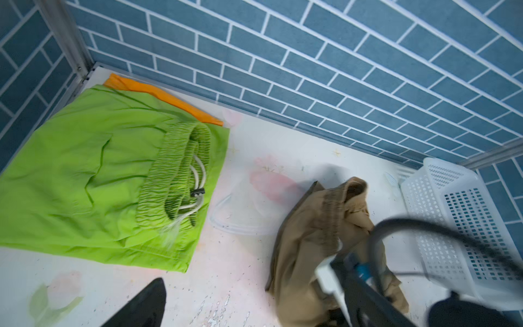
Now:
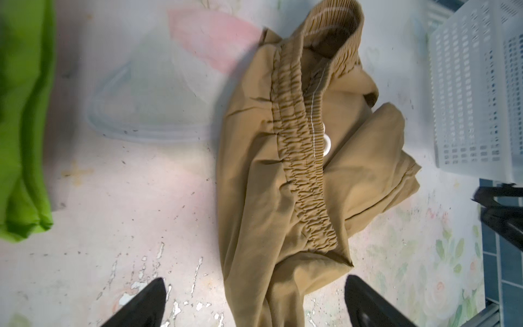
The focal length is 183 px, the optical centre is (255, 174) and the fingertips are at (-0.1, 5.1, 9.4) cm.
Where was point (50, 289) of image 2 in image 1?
[171, 309]
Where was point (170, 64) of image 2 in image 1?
[248, 195]
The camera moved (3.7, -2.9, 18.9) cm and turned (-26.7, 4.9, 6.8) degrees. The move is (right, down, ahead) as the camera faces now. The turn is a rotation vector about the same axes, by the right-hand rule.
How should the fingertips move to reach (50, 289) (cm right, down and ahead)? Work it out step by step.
Same point in image 1: (171, 309)
Lens distortion: small
Without the rotation = (171, 309) rotated by (26.7, -4.9, -6.8) degrees = (180, 216)
Shift in x = 180 - 50 = 130 px
Pixels from centre = 180 - 255 = -75 px
Depth = (focal length * move right - pixels from centre * move ahead) / shift = (183 * 3.7 - (-75) * 18.9) / 130 = (677.1 - (-1417.5)) / 130 = 2094.6 / 130 = 16.1 cm
Right of the camera: about -18.2 cm
Down from the camera: about 9.4 cm
Offset = (right, down, depth) - fingertips = (-18.2, 9.4, 16.1) - (-0.1, 5.1, 9.4) = (-18.1, 4.3, 6.7) cm
Between the fingers? no
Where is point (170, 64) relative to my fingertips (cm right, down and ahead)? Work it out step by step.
Same point in image 1: (248, 195)
Lens distortion: small
Without the rotation = (248, 195) rotated by (26.7, -4.9, -6.8) degrees = (228, 109)
Shift in x = 228 - 170 = 58 px
Pixels from centre = 228 - 255 = -27 px
Depth = (focal length * move right - pixels from centre * move ahead) / shift = (183 * 3.7 - (-27) * 18.9) / 58 = (677.1 - (-510.3)) / 58 = 1187.4 / 58 = 20.5 cm
Right of the camera: about -9.5 cm
Down from the camera: about -11.5 cm
Offset = (right, down, depth) - fingertips = (-9.5, -11.5, 20.5) - (-0.1, 5.1, 9.4) = (-9.4, -16.6, 11.1) cm
Between the fingers? no
